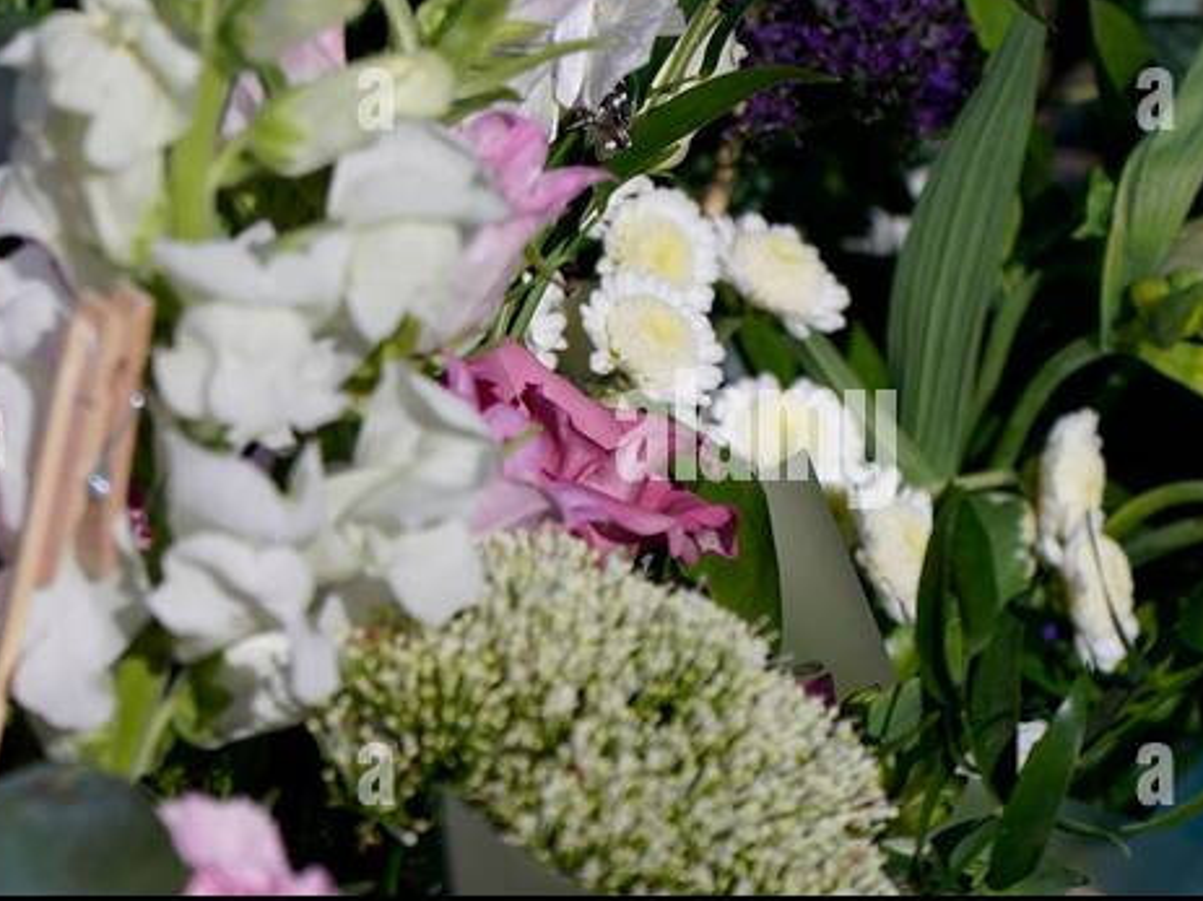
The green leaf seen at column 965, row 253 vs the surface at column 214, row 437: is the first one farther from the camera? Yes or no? yes
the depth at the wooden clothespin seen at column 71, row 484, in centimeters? Depth: 58.6 cm.
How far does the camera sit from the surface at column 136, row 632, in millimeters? Depth: 603 mm.
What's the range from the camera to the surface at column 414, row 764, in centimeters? 62.5 cm from the camera.
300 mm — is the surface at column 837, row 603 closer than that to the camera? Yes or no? no
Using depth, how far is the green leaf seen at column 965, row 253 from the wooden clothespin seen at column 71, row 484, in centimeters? Just about 20.4 cm.
